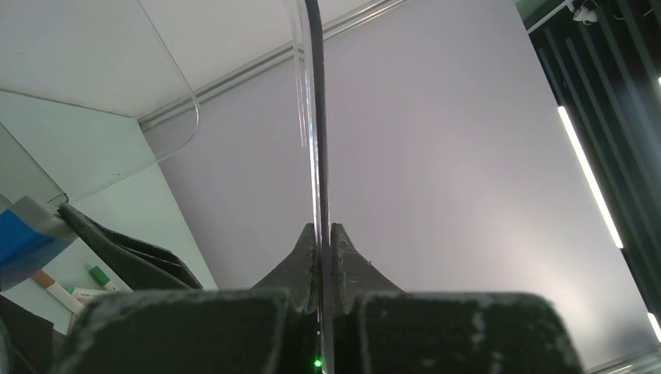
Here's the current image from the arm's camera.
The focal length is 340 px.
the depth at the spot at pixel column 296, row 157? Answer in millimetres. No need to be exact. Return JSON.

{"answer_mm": 833}

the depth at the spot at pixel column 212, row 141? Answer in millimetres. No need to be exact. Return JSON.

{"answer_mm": 842}

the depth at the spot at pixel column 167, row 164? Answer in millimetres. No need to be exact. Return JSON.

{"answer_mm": 852}

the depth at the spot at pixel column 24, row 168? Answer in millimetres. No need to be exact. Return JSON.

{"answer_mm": 300}

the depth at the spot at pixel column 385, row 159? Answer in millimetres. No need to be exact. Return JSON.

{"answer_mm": 820}

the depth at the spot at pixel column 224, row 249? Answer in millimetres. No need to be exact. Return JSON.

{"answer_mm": 860}

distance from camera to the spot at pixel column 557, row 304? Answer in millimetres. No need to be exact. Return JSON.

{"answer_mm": 821}

